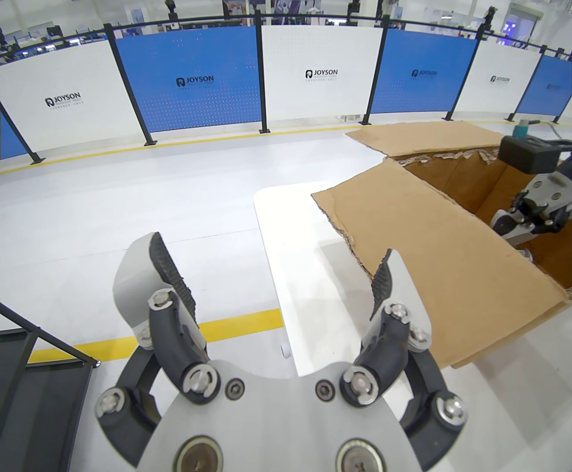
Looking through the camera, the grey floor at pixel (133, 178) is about 194.4 cm away.
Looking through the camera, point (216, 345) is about 92.9 cm away.
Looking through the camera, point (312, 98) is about 260.7 cm away.
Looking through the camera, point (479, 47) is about 244.6 cm away.
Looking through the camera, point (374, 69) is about 248.8 cm away.
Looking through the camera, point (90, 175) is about 200.4 cm away.
